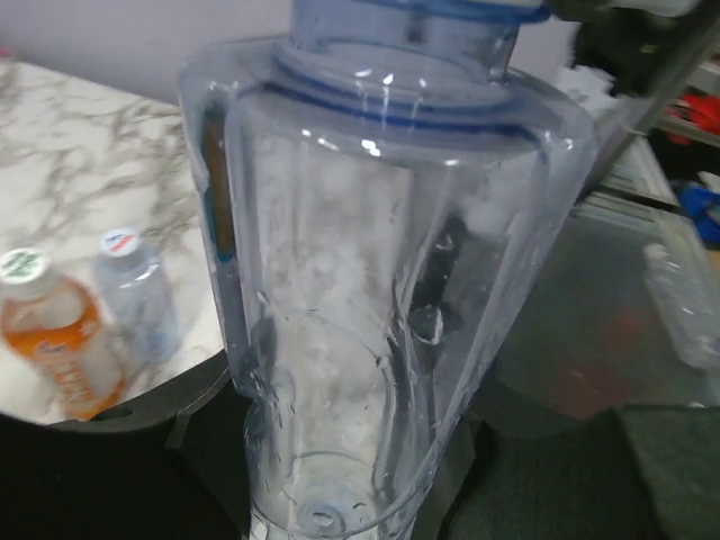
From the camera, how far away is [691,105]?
1.209 metres

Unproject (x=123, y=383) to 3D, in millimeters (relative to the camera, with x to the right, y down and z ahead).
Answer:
(-252, 113, 458)

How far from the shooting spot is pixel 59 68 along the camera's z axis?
30.30 inches

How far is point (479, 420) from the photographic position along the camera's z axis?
0.070 meters

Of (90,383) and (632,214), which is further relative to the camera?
(632,214)

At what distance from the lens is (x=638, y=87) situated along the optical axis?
0.387 meters

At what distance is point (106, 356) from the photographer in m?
0.382

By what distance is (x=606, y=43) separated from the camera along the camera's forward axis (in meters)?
0.390

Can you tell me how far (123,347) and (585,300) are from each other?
26.13 inches

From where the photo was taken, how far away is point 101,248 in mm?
353

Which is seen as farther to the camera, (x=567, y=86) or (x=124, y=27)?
(x=124, y=27)

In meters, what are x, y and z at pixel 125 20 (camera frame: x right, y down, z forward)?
(-0.379, -0.405, 0.693)

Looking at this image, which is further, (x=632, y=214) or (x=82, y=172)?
(x=632, y=214)

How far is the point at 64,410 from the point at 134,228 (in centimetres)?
24.7

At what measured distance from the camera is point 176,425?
0.067 meters

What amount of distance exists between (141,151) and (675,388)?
878mm

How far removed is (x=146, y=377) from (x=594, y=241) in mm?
756
